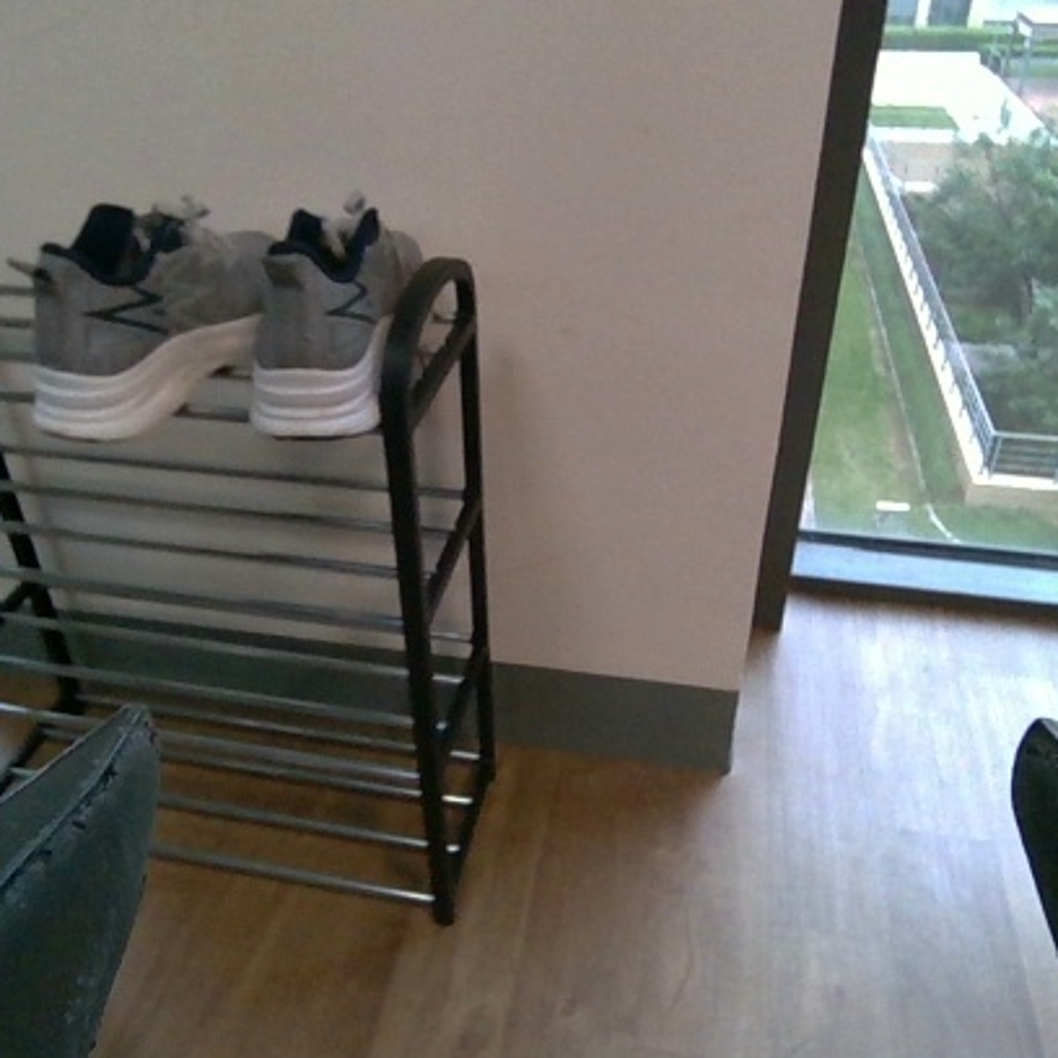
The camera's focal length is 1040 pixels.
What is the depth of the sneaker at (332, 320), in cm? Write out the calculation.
Actual size ≈ 6.6 cm
Edge pixels: (267, 302), (384, 334)
Apparent size = sqrt((384 - 267)^2 + (334 - 302)^2) = 121 px
Distance = focal length * actual size / apparent size = 1040 * 6.6 / 121 = 56.7 cm
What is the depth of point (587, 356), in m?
0.713
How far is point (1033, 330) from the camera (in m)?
1.112
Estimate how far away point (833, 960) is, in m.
0.833
